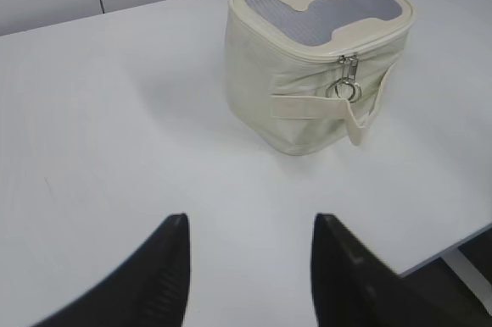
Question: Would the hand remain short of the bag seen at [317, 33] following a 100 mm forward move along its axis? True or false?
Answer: true

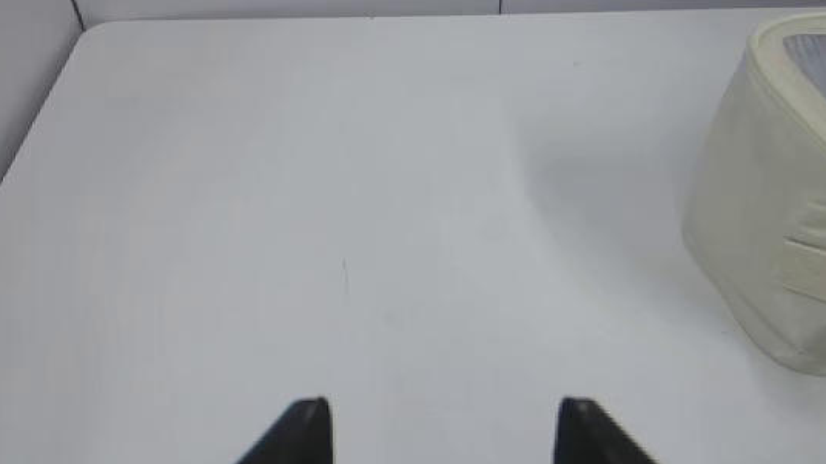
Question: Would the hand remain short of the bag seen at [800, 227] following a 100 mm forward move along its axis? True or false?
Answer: true

